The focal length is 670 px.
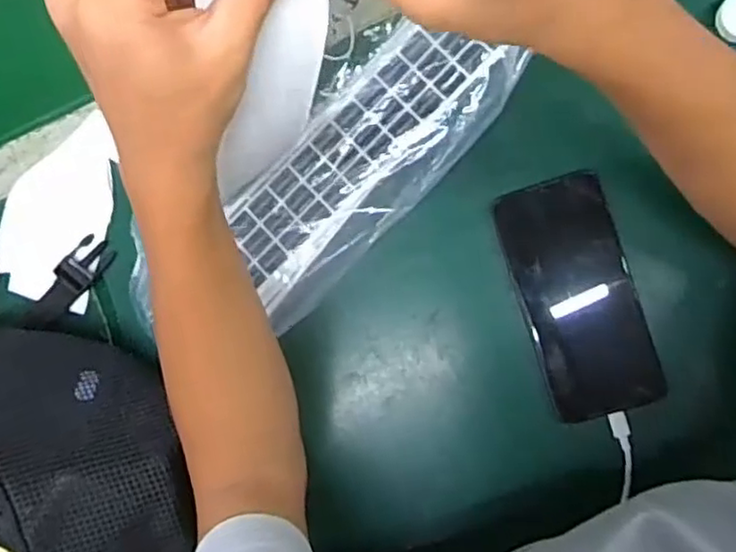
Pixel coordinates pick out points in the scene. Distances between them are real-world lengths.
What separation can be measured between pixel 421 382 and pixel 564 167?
181mm

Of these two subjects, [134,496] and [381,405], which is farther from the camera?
[381,405]

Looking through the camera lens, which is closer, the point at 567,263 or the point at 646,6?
the point at 646,6

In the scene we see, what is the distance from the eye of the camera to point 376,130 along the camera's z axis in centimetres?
47.2

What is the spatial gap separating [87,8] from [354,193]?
25.6 cm

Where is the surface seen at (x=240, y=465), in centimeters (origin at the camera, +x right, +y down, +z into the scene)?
(-7.6, 11.3, 39.8)

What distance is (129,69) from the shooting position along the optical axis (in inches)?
9.90

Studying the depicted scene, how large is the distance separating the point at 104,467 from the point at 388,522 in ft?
0.64

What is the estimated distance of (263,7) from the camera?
0.863 ft

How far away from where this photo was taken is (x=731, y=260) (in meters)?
0.43

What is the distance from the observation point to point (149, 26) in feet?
0.80

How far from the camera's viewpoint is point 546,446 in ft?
1.53

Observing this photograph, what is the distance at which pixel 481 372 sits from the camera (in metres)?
0.48

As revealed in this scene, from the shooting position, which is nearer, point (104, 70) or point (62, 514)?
point (104, 70)

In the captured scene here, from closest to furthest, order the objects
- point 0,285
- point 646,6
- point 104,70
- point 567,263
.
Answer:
1. point 104,70
2. point 646,6
3. point 567,263
4. point 0,285

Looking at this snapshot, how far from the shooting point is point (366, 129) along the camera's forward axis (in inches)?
18.64

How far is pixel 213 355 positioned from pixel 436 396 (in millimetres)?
178

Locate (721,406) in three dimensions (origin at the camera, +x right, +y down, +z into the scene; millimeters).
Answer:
(236, 87, 450)

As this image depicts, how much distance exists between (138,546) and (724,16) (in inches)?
20.09

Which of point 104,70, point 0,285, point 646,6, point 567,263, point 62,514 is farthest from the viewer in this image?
point 0,285

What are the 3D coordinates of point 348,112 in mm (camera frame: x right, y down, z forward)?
(-14, -116, 476)

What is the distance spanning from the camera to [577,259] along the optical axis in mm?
458

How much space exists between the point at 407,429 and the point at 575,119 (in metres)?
0.25
